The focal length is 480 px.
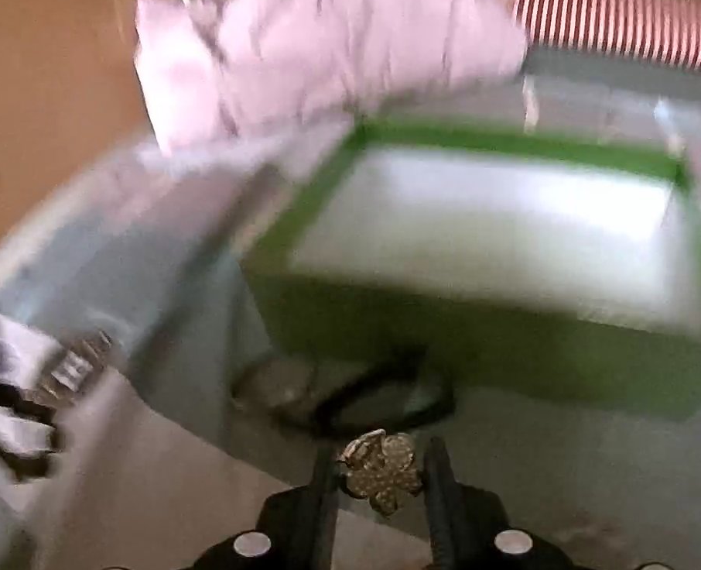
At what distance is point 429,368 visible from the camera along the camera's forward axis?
0.26 m

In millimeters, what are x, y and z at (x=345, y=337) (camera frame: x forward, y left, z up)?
(278, 3, -30)

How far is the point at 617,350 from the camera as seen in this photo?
204mm

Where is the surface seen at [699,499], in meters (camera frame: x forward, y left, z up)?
(0.181, -0.183, -0.109)

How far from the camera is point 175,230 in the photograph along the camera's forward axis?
0.45m

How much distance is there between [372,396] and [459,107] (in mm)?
439

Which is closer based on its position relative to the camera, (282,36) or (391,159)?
(391,159)

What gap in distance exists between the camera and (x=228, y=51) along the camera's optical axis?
598 millimetres

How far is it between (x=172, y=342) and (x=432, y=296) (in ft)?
0.65

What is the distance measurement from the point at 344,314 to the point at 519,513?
0.14 metres

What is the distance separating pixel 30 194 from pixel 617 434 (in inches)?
25.76

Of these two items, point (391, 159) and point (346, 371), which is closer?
point (346, 371)

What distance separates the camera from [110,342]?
344mm

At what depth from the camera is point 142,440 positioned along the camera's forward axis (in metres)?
0.27

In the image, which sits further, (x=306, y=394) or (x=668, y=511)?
(x=306, y=394)

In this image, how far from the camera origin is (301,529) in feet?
0.27

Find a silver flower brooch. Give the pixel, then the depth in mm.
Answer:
[384, 470], 123 mm

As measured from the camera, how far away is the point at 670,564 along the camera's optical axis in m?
0.16
